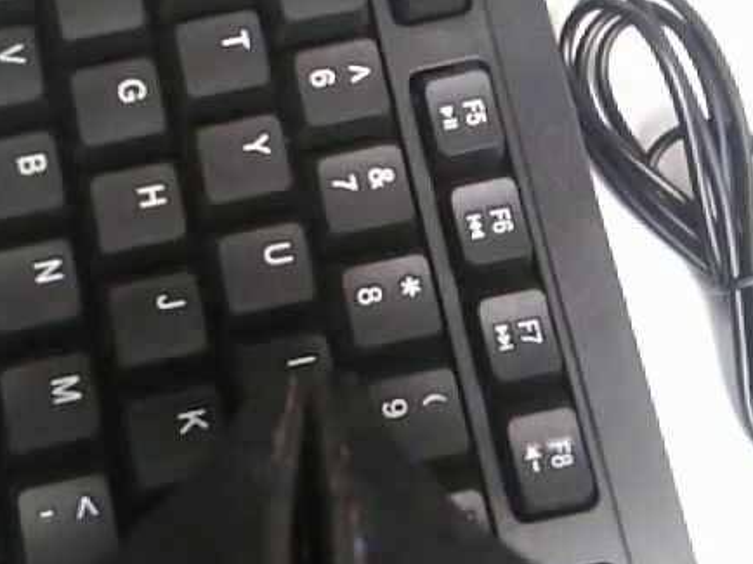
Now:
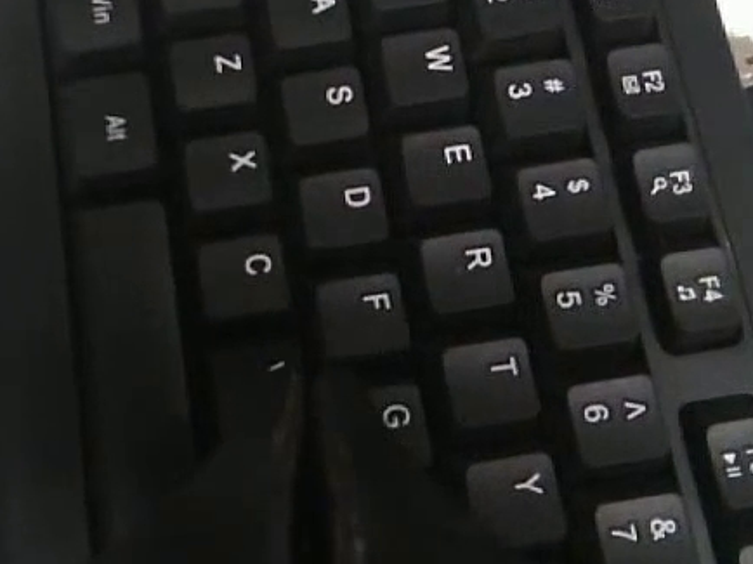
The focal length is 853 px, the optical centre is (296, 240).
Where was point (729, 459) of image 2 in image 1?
[447, 110]
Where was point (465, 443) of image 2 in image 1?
[198, 111]
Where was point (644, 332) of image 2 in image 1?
[377, 5]
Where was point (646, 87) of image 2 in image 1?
out of view
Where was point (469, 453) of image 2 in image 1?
[201, 121]
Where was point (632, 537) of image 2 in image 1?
[352, 185]
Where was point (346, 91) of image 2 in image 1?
out of view
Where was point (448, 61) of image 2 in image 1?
out of view
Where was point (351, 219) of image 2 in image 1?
out of view
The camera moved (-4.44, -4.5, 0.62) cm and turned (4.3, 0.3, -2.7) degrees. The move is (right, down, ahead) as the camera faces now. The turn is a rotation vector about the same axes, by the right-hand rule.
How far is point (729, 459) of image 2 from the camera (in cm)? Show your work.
In image 1: (447, 110)
Lens distortion: small
Corrected for the turn = (447, 110) rotated by (-4.3, -0.3, 2.7) degrees = (446, 182)
Shift in x = 446 - 729 = -283 px
Pixels from centre = 446 - 296 = 150 px
Depth = (focal length * move right - pixels from centre * move ahead) / shift = (853 * (-4.44) - 150 * 0.62) / (-283) = (-3787.32 - 93) / (-283) = -3880.32 / (-283) = 13.7 cm
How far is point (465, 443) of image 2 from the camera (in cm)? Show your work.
In image 1: (198, 111)
Lens distortion: small
Corrected for the turn = (198, 111) rotated by (-4.3, -0.3, 2.7) degrees = (199, 171)
Shift in y = 171 - 443 = -272 px
Pixels from centre = 171 - 240 = -69 px
Depth = (focal length * move down - pixels from centre * move ahead) / shift = (853 * (-4.5) - (-69) * 0.62) / (-272) = (-3838.5 - (-42.78)) / (-272) = -3795.72 / (-272) = 14.0 cm
